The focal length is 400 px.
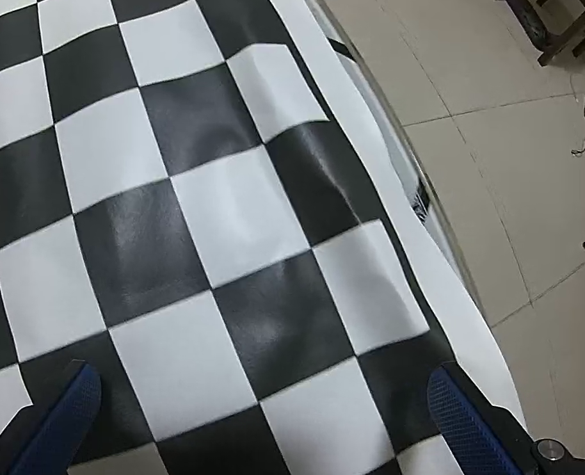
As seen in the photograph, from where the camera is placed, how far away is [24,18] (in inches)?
5.46

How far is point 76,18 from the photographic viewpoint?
143 mm

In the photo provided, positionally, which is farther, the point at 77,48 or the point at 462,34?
the point at 462,34

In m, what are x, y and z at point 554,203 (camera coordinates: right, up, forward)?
(0.801, 0.110, 1.008)

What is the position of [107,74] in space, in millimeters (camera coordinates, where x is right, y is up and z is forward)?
(-74, 67, 139)

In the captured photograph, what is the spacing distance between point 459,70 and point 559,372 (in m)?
0.933

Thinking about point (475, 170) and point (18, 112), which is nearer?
point (18, 112)

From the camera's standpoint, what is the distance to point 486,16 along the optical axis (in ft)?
3.848

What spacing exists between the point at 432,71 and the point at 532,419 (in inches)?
39.90

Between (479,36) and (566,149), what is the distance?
483 millimetres

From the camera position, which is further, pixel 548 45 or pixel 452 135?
pixel 548 45

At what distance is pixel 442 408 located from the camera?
0.353 ft

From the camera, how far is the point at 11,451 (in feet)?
0.199

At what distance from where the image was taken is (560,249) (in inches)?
38.36

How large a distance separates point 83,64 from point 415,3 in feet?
4.219

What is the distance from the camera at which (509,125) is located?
103.7cm

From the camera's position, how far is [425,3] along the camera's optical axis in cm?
110.9
